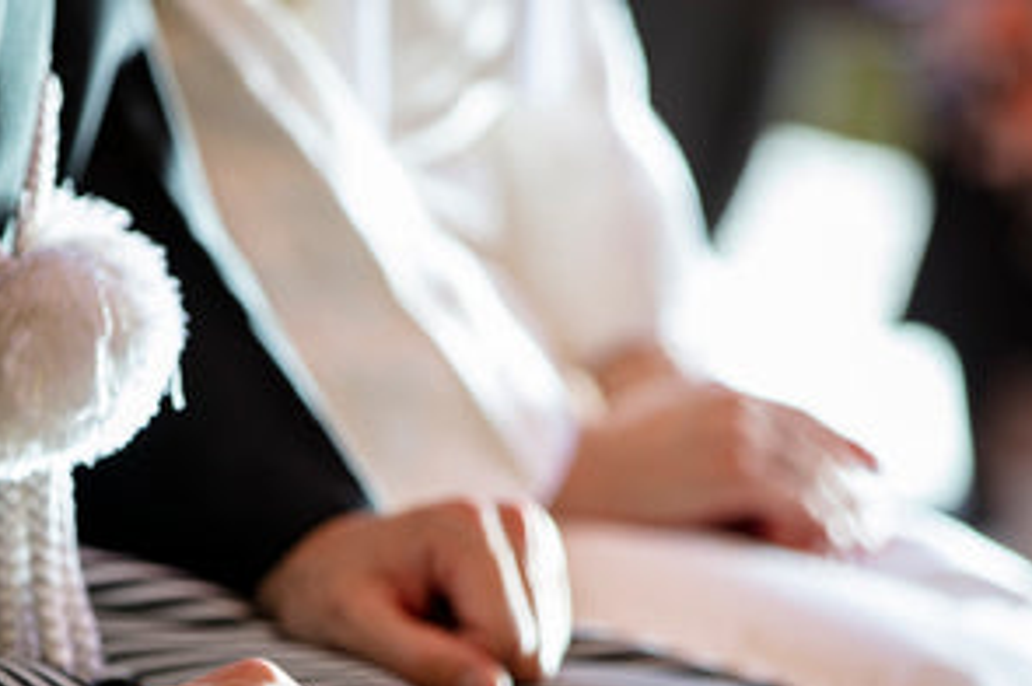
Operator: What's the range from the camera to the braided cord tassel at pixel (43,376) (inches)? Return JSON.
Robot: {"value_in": 43.7}
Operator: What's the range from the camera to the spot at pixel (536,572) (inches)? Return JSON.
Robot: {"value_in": 48.9}
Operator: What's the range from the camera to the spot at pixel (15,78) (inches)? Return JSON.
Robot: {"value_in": 44.8}
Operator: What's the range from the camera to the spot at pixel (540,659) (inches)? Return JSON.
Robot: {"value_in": 47.9}
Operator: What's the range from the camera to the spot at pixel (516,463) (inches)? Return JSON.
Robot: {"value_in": 57.8}
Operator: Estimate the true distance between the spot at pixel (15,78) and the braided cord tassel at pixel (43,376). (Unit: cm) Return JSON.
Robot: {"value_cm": 10.5}
